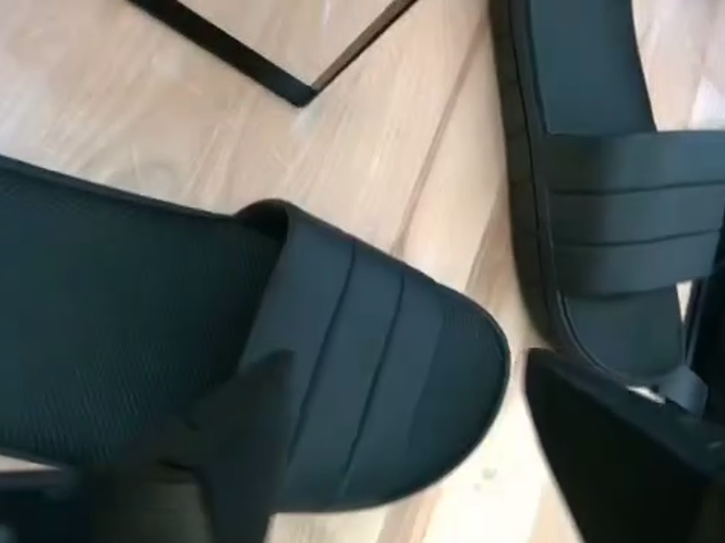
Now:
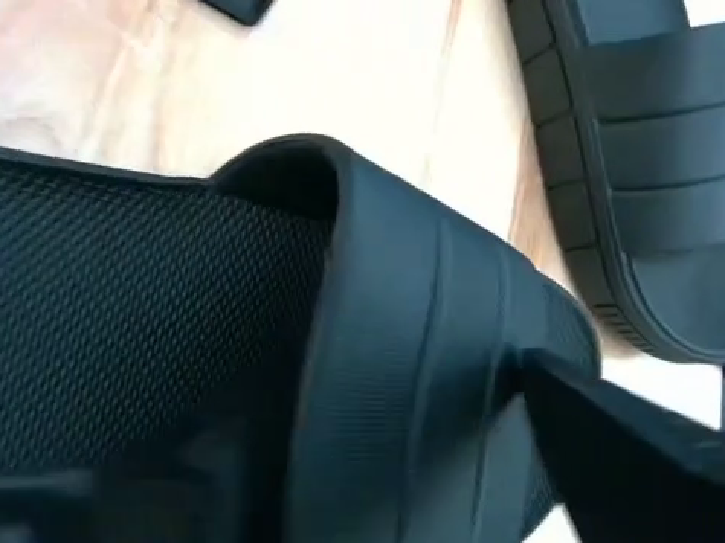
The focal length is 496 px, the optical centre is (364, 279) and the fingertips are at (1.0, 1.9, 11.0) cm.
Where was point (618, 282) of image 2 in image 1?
[554, 313]
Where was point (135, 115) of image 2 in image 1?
[218, 166]
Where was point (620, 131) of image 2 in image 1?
[563, 201]
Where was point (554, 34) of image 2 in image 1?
[527, 122]
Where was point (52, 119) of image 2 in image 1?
[174, 166]
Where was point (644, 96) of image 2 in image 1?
[583, 178]
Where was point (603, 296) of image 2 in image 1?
[546, 323]
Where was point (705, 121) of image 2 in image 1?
[628, 201]
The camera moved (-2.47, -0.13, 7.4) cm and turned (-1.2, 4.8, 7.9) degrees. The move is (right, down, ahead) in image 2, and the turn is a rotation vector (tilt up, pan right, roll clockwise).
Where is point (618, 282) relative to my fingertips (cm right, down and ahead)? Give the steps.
In image 1: (554, 313)
Lens distortion: small
Corrected for the turn = (554, 313) rotated by (1.2, -4.8, -7.9) degrees = (510, 279)
Parallax in x = 510 - 618 = -108 px
Pixels from centre = 510 - 364 = 146 px
Depth = (focal length * move right - pixels from centre * move ahead) / parallax = (496 * (-2.47) - 146 * 7.4) / (-108) = (-1225.12 - 1080.4) / (-108) = -2305.52 / (-108) = 21.3 cm
Right of the camera = (x - centre x) * depth / focal length = (618 - 364) * 21.3 / 496 = 10.9 cm
Down from the camera = (y - centre y) * depth / focal length = (282 - 279) * 21.3 / 496 = 0.1 cm
Offset = (right, down, depth) - fingertips = (10.9, 0.1, 21.3) - (1.0, 1.9, 11.0) = (9.9, -1.8, 10.3) cm
Would closing now pinch that exact spot? no
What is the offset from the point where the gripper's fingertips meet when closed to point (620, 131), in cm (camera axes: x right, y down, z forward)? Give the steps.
In image 1: (563, 201)
Lens distortion: small
Corrected for the turn = (563, 201) rotated by (1.2, -4.8, -7.9) degrees = (504, 170)
Parallax in x = 504 - 620 = -116 px
Pixels from centre = 504 - 364 = 140 px
Depth = (focal length * move right - pixels from centre * move ahead) / parallax = (496 * (-2.47) - 140 * 7.4) / (-116) = (-1225.12 - 1036) / (-116) = -2261.12 / (-116) = 19.5 cm
Right of the camera = (x - centre x) * depth / focal length = (620 - 364) * 19.5 / 496 = 10.1 cm
Down from the camera = (y - centre y) * depth / focal length = (131 - 279) * 19.5 / 496 = -5.8 cm
Offset = (right, down, depth) - fingertips = (10.1, -5.8, 19.5) - (1.0, 1.9, 11.0) = (9.1, -7.7, 8.5) cm
Would closing now pinch that exact spot? no
